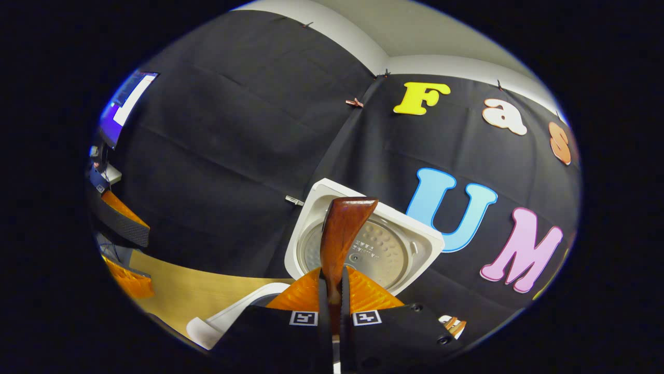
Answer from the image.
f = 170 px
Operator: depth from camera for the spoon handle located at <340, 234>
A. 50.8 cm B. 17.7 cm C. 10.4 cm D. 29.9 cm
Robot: C
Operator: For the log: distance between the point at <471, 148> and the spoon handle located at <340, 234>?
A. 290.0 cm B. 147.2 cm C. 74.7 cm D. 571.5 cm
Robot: C
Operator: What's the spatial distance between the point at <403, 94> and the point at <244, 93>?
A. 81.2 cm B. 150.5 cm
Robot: A
